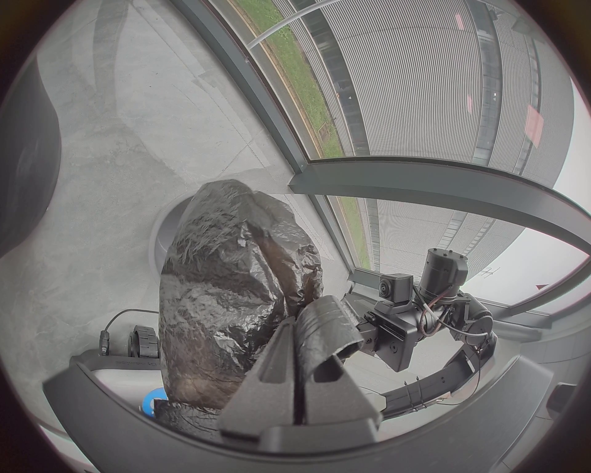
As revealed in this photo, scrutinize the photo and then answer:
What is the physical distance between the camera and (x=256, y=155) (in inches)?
22.17

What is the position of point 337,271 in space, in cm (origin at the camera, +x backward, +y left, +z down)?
(-152.1, -40.8, 33.4)

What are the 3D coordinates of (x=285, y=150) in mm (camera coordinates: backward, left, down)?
(-640, 47, -379)

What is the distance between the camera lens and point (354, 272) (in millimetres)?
1873

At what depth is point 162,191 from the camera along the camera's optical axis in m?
0.345

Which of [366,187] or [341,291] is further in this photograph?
[341,291]

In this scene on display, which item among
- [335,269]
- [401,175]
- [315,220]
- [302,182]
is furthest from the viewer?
[335,269]

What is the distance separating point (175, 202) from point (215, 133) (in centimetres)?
25.0

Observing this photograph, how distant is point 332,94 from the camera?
424 millimetres

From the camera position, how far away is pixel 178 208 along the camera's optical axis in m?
0.386

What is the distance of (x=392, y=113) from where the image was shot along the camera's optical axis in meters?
0.393

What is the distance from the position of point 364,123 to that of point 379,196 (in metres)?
0.275

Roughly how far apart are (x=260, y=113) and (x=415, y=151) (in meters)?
0.605

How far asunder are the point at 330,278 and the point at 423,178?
3.699 ft

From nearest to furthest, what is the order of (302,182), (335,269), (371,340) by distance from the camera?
(371,340) < (302,182) < (335,269)

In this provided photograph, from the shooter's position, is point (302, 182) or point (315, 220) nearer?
point (302, 182)

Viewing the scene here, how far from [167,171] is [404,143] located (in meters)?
0.780

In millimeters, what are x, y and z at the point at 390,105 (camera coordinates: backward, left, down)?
(-374, -307, -429)

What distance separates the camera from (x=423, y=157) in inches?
17.88

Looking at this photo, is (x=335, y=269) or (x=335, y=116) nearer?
(x=335, y=116)

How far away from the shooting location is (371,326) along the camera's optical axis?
15.7 cm

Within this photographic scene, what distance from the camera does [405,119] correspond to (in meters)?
0.393

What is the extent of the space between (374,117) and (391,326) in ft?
2.021
